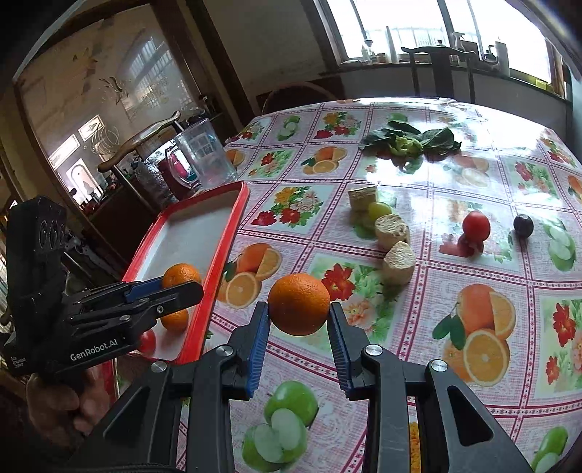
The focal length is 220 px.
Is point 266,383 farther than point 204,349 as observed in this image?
No

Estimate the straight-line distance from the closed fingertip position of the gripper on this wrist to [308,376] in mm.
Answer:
70

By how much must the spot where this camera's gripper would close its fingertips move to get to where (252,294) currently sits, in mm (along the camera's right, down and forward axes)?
(-48, 10, 103)

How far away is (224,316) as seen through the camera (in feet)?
0.732

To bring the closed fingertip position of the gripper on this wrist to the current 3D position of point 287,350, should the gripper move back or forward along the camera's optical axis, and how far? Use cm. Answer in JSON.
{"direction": "forward", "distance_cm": 5.0}

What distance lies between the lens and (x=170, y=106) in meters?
1.273

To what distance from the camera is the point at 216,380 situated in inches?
2.40

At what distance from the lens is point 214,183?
428 millimetres

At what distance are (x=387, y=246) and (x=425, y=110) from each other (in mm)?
369

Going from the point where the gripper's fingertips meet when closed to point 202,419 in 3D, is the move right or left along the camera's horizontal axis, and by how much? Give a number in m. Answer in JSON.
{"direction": "left", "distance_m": 0.027}

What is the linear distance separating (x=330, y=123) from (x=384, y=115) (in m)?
0.119

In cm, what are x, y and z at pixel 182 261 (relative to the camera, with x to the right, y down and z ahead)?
(-17.7, 1.7, 31.4)

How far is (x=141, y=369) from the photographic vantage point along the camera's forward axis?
0.202 m

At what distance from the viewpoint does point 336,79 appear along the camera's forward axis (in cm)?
126.1

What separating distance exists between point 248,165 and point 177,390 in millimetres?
488

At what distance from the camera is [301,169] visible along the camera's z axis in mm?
384

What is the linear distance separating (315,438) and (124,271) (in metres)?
1.427

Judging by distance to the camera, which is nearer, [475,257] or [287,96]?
[475,257]

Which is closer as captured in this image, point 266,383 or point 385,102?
point 266,383

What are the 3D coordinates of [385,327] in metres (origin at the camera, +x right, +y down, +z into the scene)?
(0.072, 0.063, 0.165)

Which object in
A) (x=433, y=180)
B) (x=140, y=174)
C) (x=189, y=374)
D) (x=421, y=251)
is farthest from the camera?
(x=140, y=174)

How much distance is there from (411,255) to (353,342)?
0.117 meters

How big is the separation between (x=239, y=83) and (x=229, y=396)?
2008mm

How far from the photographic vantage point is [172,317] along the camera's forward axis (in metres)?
0.209

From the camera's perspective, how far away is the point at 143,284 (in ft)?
0.523

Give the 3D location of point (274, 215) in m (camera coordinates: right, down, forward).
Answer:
(-0.031, -0.049, 0.314)

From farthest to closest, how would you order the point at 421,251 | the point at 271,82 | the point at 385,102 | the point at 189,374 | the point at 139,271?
the point at 271,82 → the point at 385,102 → the point at 139,271 → the point at 421,251 → the point at 189,374
